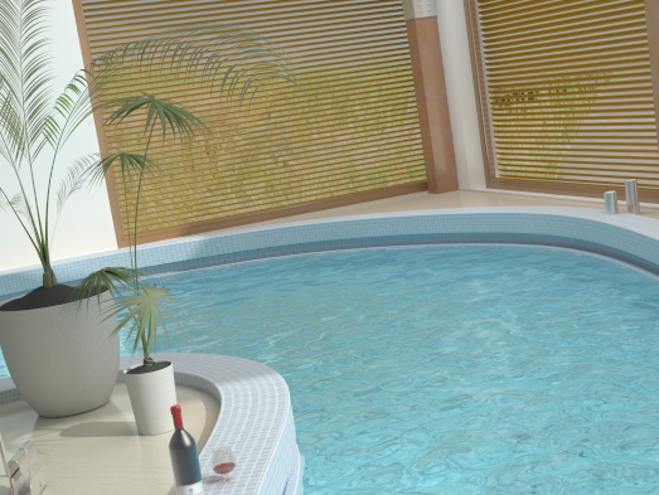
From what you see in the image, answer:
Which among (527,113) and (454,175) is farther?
(454,175)

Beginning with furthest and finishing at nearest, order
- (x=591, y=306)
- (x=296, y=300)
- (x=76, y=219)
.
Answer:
(x=76, y=219) > (x=296, y=300) > (x=591, y=306)

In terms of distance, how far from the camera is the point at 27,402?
6.31 m

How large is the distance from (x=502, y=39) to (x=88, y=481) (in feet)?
31.6

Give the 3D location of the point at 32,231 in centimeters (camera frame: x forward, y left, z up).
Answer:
(1282, 334, 18)

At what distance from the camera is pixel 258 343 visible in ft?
27.9

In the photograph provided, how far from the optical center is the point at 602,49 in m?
11.5

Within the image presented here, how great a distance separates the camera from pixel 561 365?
21.8 ft

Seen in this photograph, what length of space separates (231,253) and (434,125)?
321cm

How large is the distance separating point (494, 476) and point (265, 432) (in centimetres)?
107

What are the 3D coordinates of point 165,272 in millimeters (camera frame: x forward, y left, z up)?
(12608, 1822, -285)

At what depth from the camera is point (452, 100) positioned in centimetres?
1392

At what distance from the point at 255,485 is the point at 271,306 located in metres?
5.39

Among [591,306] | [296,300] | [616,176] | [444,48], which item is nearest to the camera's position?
[591,306]

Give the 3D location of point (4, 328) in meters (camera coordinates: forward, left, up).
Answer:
(6.13, 1.75, -0.44)

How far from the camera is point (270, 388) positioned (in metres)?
5.88

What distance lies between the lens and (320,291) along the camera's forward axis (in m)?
10.2

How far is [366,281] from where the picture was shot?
10342 millimetres

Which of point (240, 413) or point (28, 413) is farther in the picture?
point (28, 413)

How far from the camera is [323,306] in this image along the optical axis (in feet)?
31.1

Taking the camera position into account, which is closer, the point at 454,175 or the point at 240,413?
the point at 240,413

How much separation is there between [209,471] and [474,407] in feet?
6.26

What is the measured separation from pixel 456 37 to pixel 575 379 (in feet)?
26.4
